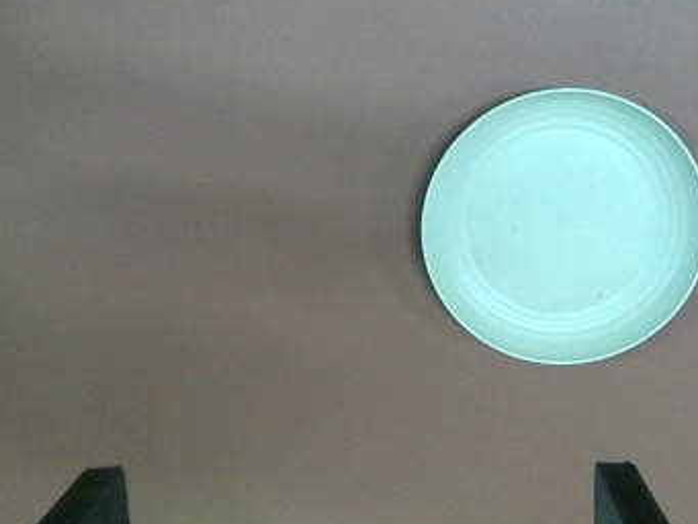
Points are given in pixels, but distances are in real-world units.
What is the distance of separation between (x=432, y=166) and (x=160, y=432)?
34.4 centimetres

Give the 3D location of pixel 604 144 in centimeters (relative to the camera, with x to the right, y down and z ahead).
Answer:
(19.8, -9.1, 59.6)

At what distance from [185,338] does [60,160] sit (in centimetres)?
18.3

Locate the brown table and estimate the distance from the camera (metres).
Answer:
(164, 312), 0.702 metres

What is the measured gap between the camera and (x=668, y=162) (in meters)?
0.586

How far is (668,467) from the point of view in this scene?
0.672 metres

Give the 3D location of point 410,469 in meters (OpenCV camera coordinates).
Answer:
(0.055, 0.181, 0.711)

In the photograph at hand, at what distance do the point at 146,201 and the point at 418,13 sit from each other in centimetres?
27.4

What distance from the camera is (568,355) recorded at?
636mm

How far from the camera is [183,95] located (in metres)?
0.642

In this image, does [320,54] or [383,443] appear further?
[383,443]

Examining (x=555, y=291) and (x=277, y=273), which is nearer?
(x=555, y=291)

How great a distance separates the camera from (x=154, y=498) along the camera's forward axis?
76.0cm

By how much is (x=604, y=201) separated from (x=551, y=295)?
0.287ft

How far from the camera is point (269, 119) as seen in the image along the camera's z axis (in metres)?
0.637

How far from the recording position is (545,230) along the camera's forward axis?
2.042 ft

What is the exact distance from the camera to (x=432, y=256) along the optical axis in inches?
24.79

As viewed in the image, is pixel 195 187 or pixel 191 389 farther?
pixel 191 389
